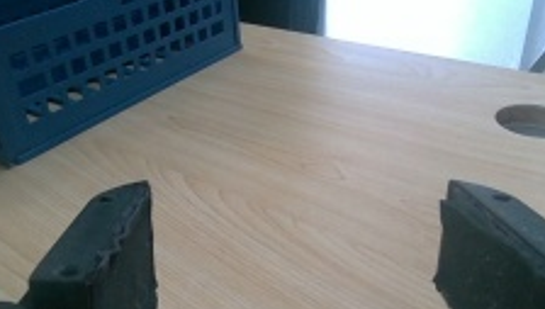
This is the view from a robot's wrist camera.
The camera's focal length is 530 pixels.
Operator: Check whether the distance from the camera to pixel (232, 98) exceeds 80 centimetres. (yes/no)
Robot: no
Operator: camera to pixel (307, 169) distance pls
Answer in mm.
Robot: 334
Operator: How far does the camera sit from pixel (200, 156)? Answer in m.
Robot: 0.355
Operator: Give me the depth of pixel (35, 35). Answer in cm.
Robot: 34.8
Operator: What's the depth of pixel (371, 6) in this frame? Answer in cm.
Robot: 194.8
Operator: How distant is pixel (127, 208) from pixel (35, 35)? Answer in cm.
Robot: 30.3
